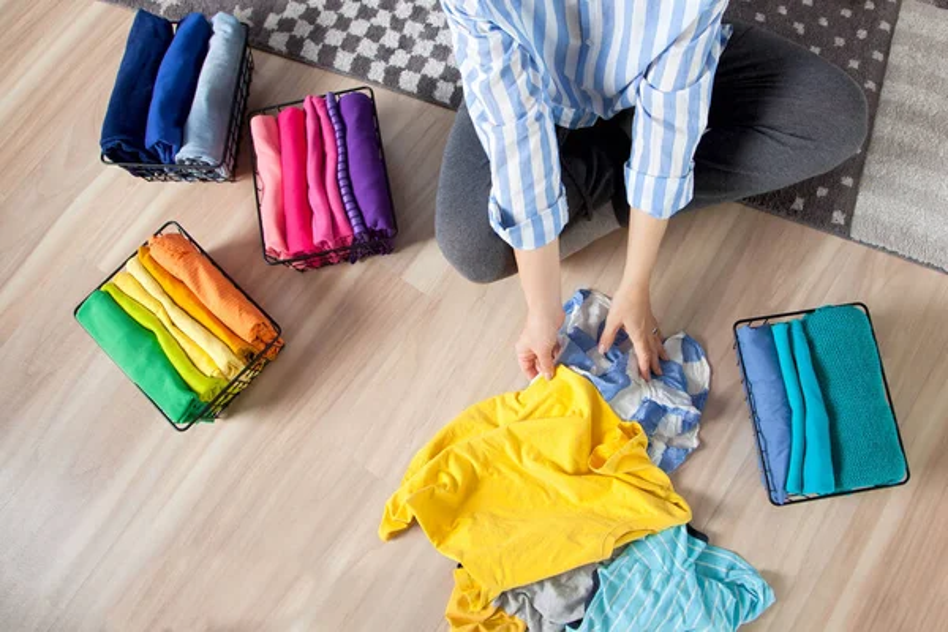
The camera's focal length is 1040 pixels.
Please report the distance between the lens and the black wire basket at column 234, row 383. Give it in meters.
1.882

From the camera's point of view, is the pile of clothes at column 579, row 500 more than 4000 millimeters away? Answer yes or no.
No

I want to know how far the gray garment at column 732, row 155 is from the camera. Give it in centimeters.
175.0

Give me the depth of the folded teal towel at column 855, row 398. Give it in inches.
68.1

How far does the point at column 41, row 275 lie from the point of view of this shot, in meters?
2.088

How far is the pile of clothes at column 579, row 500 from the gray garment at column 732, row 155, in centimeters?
63.3

